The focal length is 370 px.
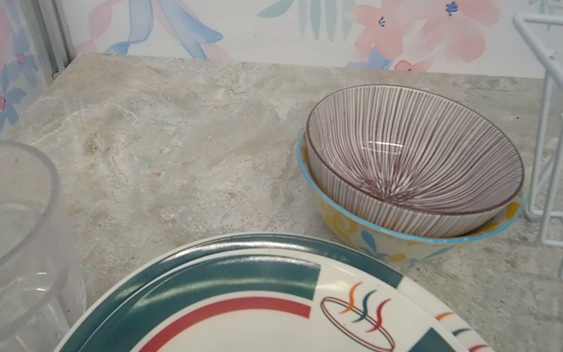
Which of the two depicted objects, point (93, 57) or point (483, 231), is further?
point (93, 57)

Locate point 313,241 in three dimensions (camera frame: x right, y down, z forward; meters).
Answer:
(0.014, 0.032, 0.199)

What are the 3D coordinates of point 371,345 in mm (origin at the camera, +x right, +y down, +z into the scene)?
(38, 71, 175)

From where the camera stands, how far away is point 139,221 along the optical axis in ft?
0.82

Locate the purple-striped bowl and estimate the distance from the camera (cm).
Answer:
[413,165], 27.9 cm

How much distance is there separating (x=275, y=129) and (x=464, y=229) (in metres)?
0.19

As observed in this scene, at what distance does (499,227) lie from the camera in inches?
8.01

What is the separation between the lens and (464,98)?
41.0 cm

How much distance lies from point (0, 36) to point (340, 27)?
37.3 centimetres

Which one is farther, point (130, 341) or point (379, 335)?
point (379, 335)

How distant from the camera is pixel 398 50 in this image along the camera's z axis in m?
0.46

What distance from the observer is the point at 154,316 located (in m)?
0.16

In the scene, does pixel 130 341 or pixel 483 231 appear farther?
pixel 483 231

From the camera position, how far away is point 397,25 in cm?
44.0

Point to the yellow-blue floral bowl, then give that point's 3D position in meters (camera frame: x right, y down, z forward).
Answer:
(374, 240), at (0.046, 0.032, 0.208)

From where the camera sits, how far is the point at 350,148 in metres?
0.28

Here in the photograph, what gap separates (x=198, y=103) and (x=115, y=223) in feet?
0.52

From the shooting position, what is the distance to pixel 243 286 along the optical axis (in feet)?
0.60

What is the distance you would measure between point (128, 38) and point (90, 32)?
0.05m
